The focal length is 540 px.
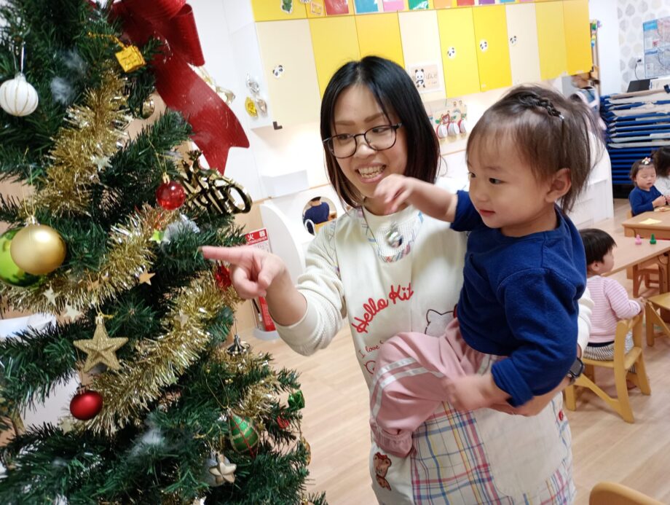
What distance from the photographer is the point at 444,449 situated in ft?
3.44

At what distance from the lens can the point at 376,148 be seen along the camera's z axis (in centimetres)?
104

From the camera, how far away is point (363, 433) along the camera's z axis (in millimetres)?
2879

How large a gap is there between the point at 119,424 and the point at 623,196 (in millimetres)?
7773

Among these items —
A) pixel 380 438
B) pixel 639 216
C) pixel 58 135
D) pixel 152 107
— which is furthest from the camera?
pixel 639 216

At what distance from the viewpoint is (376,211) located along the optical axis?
1.14m

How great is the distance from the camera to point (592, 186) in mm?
5926

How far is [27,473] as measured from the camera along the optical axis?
744 millimetres

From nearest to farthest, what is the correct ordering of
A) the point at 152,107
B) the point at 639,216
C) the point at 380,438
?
the point at 152,107, the point at 380,438, the point at 639,216

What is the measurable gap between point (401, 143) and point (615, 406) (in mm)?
2379

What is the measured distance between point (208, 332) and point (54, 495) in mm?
299

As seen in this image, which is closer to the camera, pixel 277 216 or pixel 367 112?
pixel 367 112

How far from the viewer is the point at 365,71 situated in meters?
1.05

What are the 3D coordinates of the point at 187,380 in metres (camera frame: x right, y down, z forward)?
(-0.24, 0.21, 0.89)

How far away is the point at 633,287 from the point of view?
4.07 metres

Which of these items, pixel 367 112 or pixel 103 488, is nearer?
pixel 103 488

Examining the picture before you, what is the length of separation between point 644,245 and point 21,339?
366 cm

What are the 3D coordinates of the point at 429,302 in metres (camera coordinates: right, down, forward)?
(0.19, 0.10, 1.08)

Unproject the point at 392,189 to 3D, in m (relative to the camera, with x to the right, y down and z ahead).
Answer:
(0.10, -0.11, 0.97)

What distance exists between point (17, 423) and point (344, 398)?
2607 mm

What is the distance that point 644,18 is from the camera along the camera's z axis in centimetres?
701

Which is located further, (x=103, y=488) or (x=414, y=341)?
(x=414, y=341)

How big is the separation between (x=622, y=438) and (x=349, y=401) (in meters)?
1.44
